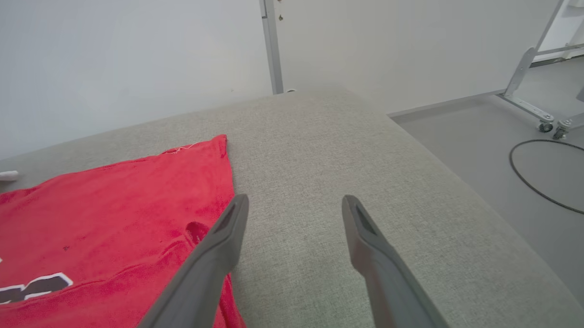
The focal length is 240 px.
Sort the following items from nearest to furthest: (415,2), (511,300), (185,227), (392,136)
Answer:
(511,300) → (185,227) → (392,136) → (415,2)

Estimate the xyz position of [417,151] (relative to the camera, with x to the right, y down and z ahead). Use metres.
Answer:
(0.140, -0.014, 0.264)

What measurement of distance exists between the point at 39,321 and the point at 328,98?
38.5cm

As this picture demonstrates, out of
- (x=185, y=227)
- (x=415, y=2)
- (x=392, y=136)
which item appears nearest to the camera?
(x=185, y=227)

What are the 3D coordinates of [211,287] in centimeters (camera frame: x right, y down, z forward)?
(-2.3, 3.5, 6.8)

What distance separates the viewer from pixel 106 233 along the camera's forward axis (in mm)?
215

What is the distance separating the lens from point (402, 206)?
0.717 feet

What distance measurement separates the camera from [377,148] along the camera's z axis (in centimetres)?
27.2

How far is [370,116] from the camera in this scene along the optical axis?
0.318m

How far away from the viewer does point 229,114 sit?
35.5 centimetres

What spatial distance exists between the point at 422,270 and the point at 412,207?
0.057 metres

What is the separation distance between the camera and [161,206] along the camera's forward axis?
23.3 centimetres

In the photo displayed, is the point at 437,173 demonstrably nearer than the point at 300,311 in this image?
No

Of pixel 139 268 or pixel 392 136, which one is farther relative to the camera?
pixel 392 136

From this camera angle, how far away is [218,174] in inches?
10.17

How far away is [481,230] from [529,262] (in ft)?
0.120

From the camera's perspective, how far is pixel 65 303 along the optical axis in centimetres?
17.4

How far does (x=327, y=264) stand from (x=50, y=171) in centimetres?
35.6

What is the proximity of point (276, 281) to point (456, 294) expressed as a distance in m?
0.128

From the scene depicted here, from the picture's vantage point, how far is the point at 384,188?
0.233 m

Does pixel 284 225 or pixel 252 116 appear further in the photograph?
pixel 252 116

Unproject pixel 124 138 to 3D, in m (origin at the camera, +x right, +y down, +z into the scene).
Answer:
(-0.236, -0.036, 0.329)

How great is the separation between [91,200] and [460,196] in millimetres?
370
